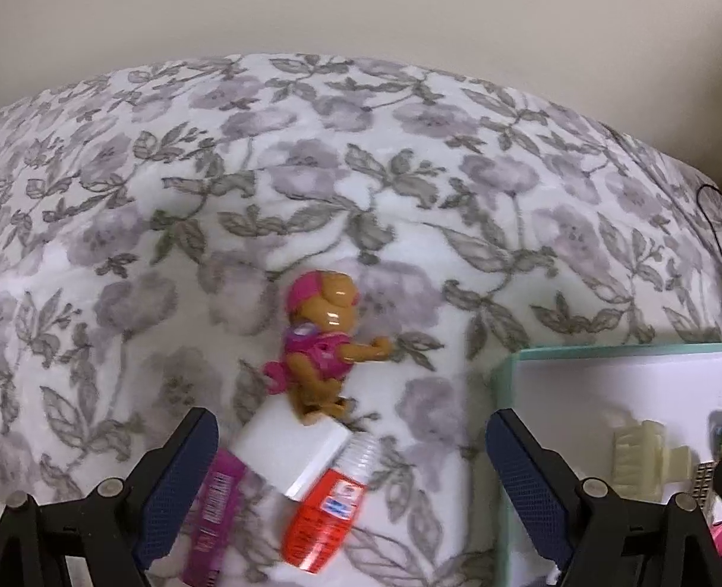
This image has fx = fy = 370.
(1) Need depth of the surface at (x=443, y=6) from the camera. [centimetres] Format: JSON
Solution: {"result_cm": 29.8}
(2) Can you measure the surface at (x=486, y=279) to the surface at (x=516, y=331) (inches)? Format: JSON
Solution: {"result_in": 1.5}
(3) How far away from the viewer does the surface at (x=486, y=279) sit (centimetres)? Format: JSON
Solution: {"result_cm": 22.6}
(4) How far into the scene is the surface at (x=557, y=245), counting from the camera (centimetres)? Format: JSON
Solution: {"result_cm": 24.3}
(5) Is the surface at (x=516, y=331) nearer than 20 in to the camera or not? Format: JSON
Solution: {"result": true}
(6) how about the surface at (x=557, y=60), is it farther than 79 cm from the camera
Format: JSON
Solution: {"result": false}
